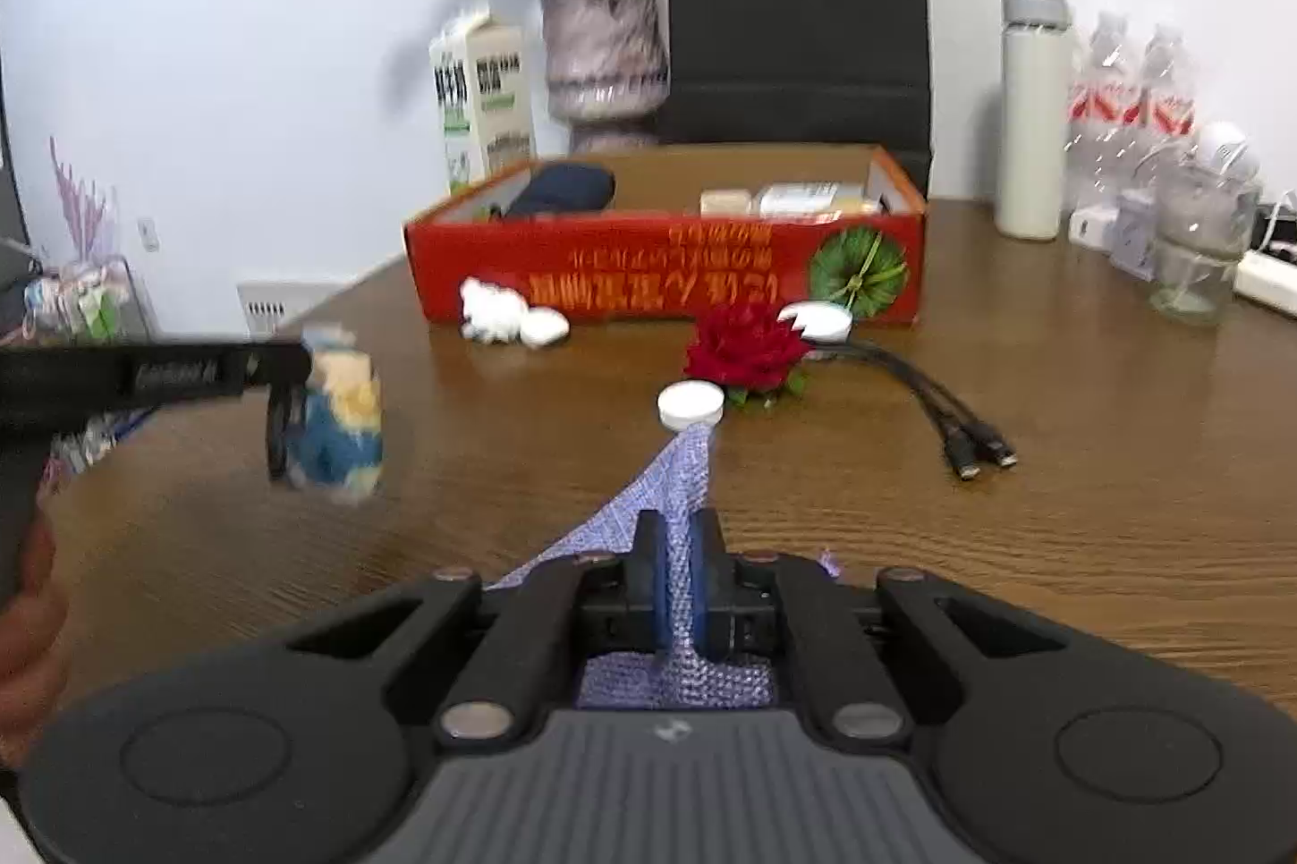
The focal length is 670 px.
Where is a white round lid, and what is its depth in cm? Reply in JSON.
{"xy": [690, 402], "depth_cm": 30.4}
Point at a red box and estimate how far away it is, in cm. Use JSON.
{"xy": [640, 258], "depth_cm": 38.5}
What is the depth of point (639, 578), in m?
0.098
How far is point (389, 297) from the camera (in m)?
0.496
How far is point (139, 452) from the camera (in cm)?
31.1
